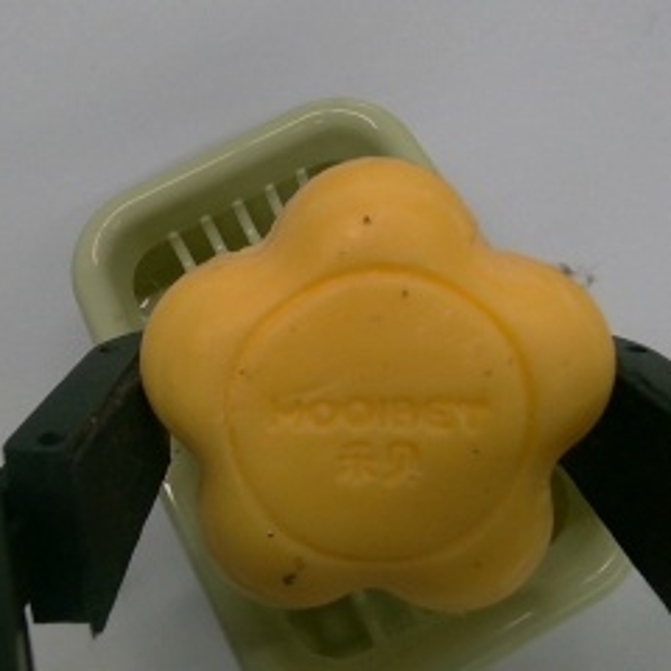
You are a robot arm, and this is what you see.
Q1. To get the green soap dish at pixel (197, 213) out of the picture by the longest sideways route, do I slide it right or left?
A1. Right

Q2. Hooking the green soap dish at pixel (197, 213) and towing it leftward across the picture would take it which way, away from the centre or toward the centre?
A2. Away from the centre

